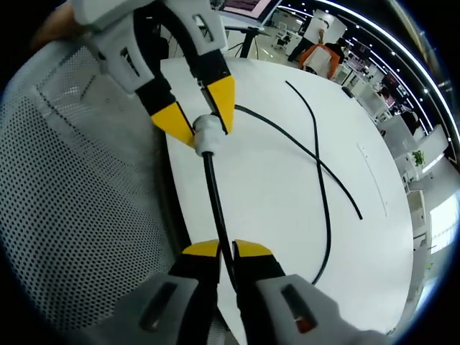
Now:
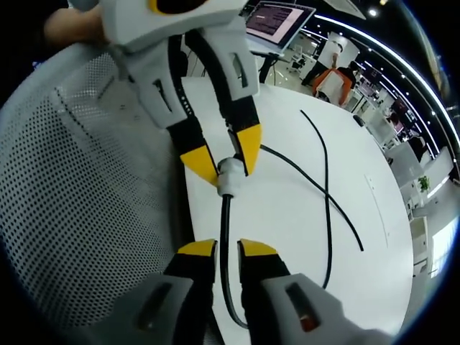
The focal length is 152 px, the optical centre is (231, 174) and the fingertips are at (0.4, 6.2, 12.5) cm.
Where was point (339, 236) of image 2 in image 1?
[335, 202]
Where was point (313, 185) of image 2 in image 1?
[303, 150]
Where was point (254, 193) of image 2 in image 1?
[239, 159]
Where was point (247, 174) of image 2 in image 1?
[226, 132]
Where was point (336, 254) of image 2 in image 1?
[334, 224]
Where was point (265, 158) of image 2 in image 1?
[248, 124]
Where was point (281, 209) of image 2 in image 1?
[270, 176]
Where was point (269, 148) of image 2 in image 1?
[250, 111]
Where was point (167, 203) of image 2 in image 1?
[156, 187]
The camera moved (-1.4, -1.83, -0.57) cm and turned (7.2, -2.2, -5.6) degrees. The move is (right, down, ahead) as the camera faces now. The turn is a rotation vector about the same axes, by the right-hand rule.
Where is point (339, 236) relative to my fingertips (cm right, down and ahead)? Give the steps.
In image 1: (335, 202)
Lens distortion: too large to triangulate
Depth by eye ≈ 24.5 cm
Right of the camera ≈ 23.3 cm
Down from the camera ≈ 13.3 cm
Offset = (right, down, depth) - fingertips = (23.3, 13.3, 24.5) - (0.4, 6.2, 12.5) = (22.9, 7.1, 12.0) cm
Between the fingers? no
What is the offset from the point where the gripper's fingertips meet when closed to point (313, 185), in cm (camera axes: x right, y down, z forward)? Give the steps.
In image 1: (303, 150)
Lens distortion: too large to triangulate
Depth by eye ≈ 29.8 cm
Right of the camera ≈ 18.1 cm
Down from the camera ≈ 2.4 cm
Offset = (right, down, depth) - fingertips = (18.1, 2.4, 29.8) - (0.4, 6.2, 12.5) = (17.7, -3.8, 17.3) cm
Between the fingers? no
